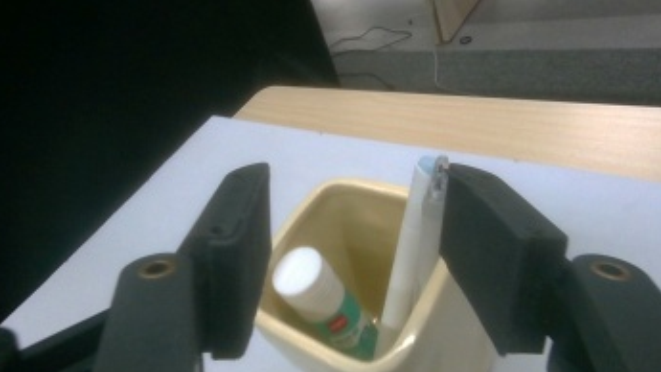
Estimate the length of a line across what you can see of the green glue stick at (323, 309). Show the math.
Physical size ≈ 2.2 cm
Opposite edges: (311, 321), (347, 290)
Size in pixels = √((347 - 311)² + (321 - 290)²) = 48 px
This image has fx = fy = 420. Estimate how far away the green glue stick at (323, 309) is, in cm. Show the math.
Depth = focal length · physical size / size in pixels = 420 · 2.2 / 48 = 19.3 cm
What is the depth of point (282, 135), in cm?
47.1
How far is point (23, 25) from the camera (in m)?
1.00
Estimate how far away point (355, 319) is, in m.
0.20
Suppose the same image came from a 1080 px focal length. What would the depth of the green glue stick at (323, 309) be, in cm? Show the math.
Depth = focal length · physical size / size in pixels = 1080 · 2.2 / 48 = 49.5 cm
